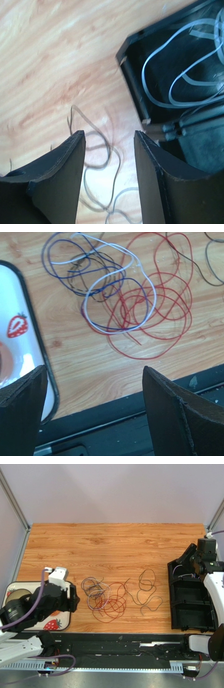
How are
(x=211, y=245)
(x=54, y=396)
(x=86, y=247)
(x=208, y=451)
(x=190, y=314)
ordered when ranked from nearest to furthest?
(x=208, y=451)
(x=54, y=396)
(x=86, y=247)
(x=190, y=314)
(x=211, y=245)

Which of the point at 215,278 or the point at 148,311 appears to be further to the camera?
the point at 215,278

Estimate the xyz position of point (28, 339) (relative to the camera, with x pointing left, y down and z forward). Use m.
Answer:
(0.133, -0.008, 0.348)

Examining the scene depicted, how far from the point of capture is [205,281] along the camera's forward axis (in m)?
0.427

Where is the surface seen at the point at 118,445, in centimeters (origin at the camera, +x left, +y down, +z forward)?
(-1.1, 16.6, 37.1)

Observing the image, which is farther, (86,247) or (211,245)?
(211,245)

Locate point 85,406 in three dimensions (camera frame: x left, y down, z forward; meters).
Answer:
(0.044, 0.103, 0.366)

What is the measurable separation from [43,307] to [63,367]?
102 millimetres

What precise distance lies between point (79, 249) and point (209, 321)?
10.42 inches

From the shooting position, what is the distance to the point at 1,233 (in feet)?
1.158

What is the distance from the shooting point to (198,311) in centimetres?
42.0

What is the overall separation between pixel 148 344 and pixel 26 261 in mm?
247

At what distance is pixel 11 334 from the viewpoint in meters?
0.343

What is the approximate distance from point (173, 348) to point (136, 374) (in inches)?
3.20

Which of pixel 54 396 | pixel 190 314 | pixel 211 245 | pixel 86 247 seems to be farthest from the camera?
pixel 211 245

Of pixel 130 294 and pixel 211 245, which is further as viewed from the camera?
pixel 211 245

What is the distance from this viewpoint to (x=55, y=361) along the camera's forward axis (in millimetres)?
359

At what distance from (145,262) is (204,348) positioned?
186mm

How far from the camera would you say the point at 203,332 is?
420mm

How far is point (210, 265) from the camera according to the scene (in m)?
0.432

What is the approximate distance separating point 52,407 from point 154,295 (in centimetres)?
25.4

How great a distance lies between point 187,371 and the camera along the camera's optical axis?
40.8 cm

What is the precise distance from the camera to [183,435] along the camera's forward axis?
0.081 meters
